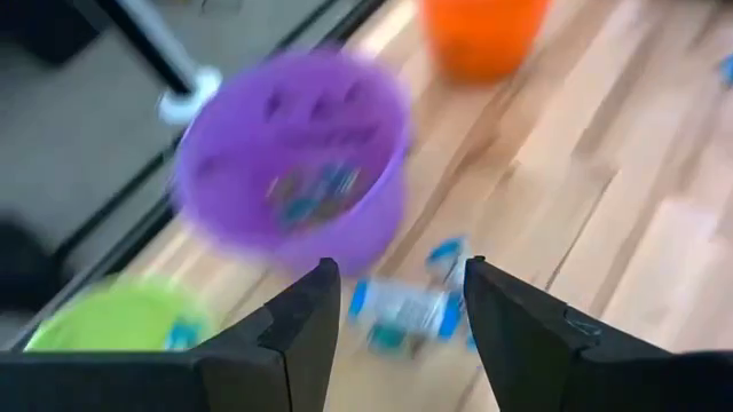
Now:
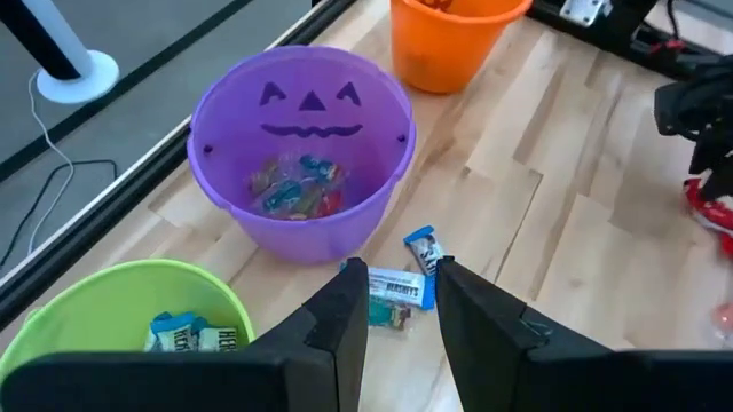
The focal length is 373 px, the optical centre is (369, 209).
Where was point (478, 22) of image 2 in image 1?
out of view
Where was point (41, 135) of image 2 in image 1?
[161, 153]
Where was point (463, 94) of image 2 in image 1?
[514, 79]
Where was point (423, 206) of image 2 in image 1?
[453, 216]
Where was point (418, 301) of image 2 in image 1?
[436, 326]
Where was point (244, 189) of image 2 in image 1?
[258, 203]
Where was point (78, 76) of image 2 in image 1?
[187, 91]
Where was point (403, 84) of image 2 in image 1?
[439, 77]
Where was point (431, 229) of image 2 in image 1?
[460, 243]
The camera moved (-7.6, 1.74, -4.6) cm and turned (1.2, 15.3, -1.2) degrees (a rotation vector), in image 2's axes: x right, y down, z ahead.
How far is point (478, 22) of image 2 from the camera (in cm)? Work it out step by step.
Same point in image 1: out of view, so can't triangulate
Depth ≈ 36.5 cm
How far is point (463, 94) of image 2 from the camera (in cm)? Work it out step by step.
Same point in image 1: (514, 79)
Lens distortion: small
Without the rotation = (514, 79) rotated by (-1.2, -15.3, 1.2) degrees = (410, 98)
Shift in x = 410 − 463 = -53 px
Pixels from centre = 410 − 369 = 41 px
Depth = (focal length × move right − pixels from centre × move ahead) ÷ shift = (373 × (-7.6) − 41 × (-4.6)) ÷ (-53) = (-2834.8 − (-188.6)) ÷ (-53) = -2646.2 ÷ (-53) = 49.9 cm
